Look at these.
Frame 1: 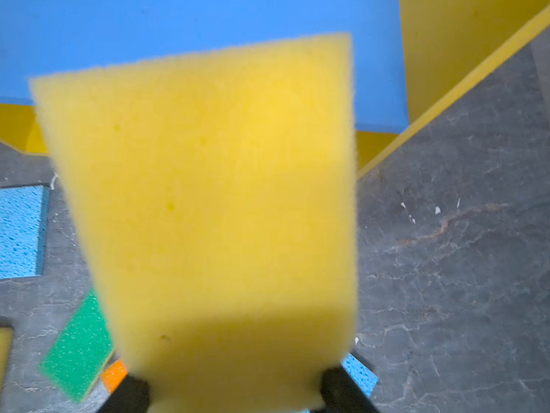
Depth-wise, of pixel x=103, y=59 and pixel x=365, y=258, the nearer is pixel x=103, y=59.
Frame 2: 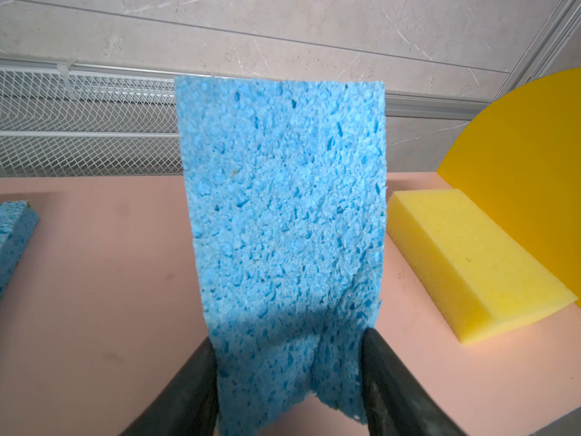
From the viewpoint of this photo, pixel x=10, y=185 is 6.4 inches away.
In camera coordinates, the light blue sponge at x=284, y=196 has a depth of 2.8 inches.
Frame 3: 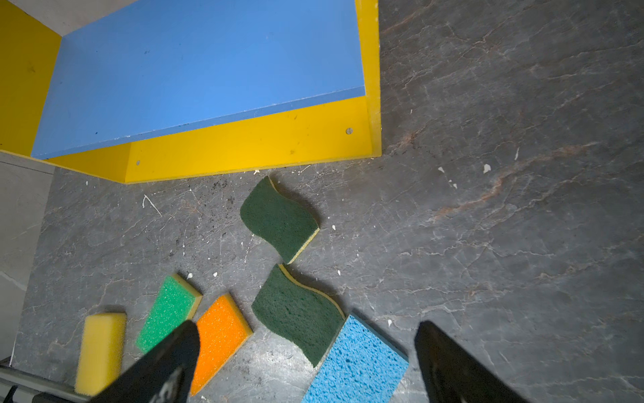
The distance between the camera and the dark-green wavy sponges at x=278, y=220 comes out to 12.4 inches.
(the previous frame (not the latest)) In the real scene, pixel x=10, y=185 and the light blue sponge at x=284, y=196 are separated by 8.1 inches, point to point.
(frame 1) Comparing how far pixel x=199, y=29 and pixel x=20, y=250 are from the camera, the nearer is pixel x=199, y=29.
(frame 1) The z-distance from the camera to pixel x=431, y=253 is 14.8 inches.
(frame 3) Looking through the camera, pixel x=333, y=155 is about 12.7 inches away.
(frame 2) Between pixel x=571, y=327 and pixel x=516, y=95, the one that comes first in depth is pixel x=571, y=327.
